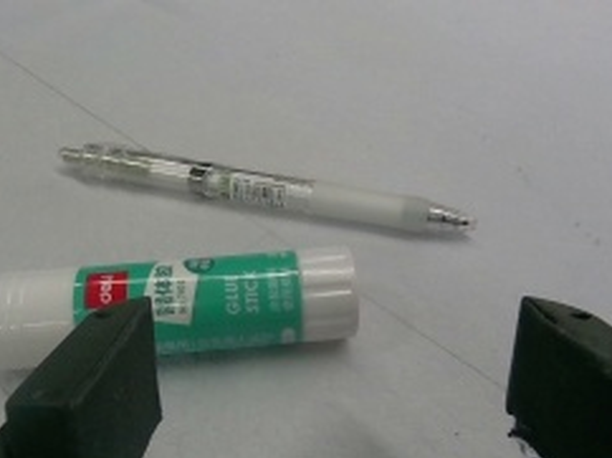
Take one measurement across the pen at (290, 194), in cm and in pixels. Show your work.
Physical size ≈ 15.0 cm
Endpoints: (61, 155), (472, 226)
Size in pixels = √((472 - 61)² + (226 - 155)²) = 417 px
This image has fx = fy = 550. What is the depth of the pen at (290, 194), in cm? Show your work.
Depth = focal length · physical size / size in pixels = 550 · 15.0 / 417 = 19.8 cm
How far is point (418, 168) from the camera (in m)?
0.205
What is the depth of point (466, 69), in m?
0.251
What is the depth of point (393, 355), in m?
0.153
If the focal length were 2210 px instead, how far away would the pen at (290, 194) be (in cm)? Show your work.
Depth = focal length · physical size / size in pixels = 2210 · 15.0 / 417 = 79.5 cm
